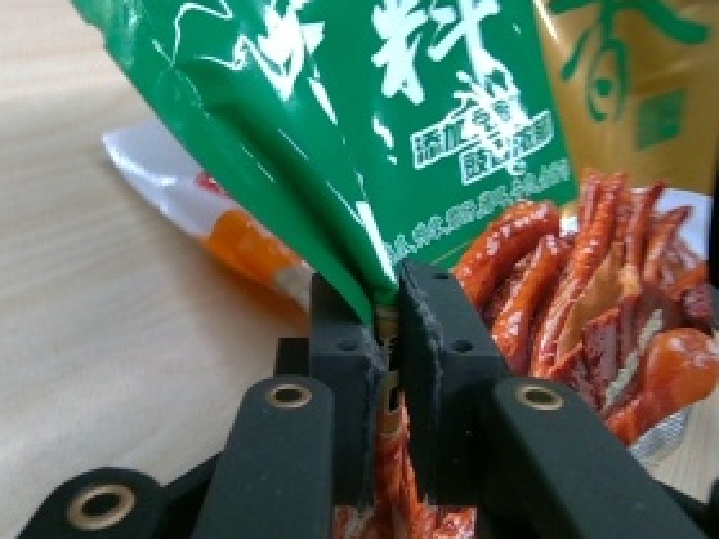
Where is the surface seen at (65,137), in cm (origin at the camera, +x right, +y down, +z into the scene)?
(-11.5, -5.2, 21.2)

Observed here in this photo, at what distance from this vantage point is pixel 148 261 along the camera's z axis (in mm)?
192

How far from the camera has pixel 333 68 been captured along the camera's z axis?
97mm

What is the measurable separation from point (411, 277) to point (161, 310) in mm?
113

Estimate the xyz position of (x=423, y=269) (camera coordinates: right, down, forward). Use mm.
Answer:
(11, 0, 102)

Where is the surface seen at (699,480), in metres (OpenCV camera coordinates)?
(0.146, 0.091, 0.247)

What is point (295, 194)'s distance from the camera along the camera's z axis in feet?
0.29

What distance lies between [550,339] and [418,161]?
1.97 inches

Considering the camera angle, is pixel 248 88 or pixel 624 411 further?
pixel 624 411

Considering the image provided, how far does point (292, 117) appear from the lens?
3.43 inches

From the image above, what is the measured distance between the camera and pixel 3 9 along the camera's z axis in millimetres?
246

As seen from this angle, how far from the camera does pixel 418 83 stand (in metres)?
0.12

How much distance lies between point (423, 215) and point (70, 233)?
0.13m

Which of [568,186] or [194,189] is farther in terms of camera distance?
[194,189]

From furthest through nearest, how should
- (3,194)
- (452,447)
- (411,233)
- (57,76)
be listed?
(57,76) → (3,194) → (411,233) → (452,447)

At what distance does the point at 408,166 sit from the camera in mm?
115

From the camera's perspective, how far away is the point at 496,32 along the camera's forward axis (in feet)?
0.43

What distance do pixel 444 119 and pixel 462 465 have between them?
73mm

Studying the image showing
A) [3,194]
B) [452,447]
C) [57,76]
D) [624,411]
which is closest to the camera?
[452,447]

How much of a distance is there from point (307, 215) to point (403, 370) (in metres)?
0.03

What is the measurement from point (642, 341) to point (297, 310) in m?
0.11

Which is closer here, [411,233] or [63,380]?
[411,233]

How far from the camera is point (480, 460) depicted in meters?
0.08
